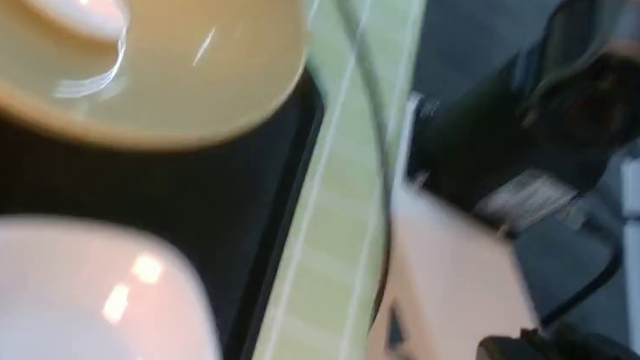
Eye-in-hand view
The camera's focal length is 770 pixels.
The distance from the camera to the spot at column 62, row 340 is 32.5 cm.
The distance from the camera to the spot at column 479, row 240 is 52.9 cm.
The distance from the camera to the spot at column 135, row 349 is 34.0 cm.
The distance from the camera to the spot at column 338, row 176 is 48.1 cm.
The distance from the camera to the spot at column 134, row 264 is 34.7 cm.
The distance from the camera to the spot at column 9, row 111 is 29.8 cm.
